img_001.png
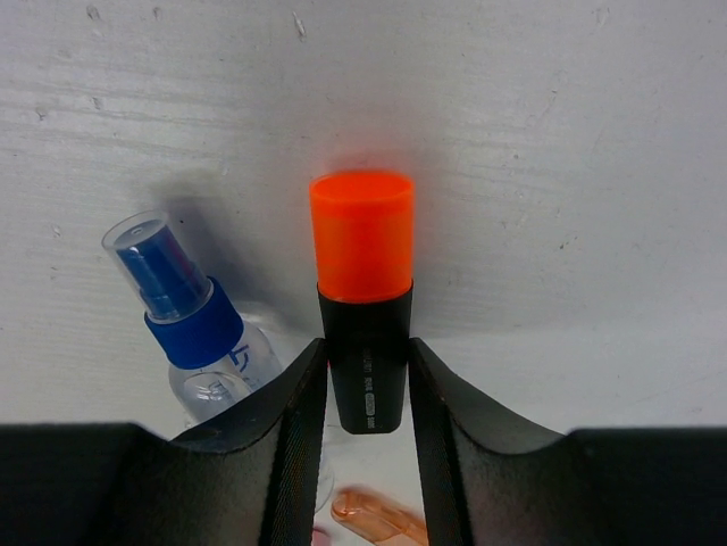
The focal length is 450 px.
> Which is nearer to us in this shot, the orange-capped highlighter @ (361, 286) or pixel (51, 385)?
The orange-capped highlighter @ (361, 286)
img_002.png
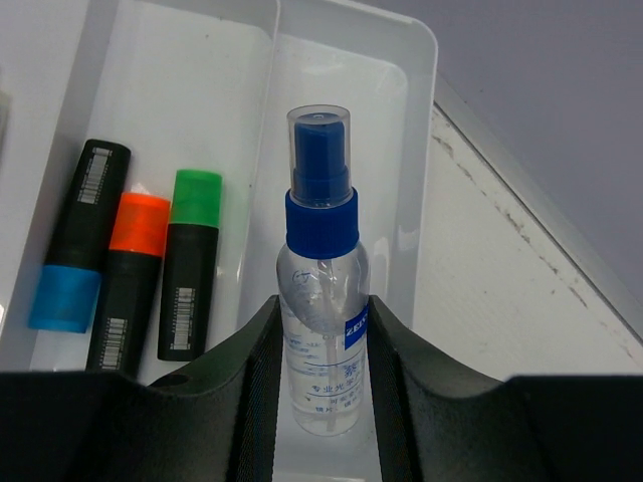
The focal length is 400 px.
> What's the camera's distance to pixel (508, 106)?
Approximately 28.1 cm
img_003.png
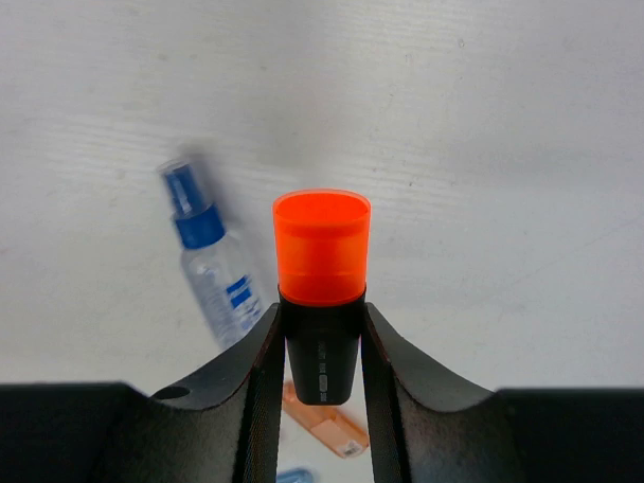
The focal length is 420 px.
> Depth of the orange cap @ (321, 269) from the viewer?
Approximately 12.2 cm
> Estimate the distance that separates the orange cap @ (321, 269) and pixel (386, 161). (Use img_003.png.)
Approximately 11.3 cm
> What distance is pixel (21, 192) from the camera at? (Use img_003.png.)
Approximately 21.6 cm
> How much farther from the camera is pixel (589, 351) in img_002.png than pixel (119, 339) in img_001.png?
12.4 cm
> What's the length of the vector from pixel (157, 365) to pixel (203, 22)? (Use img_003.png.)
Approximately 21.0 cm
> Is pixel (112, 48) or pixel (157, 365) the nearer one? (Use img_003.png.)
Pixel (112, 48)
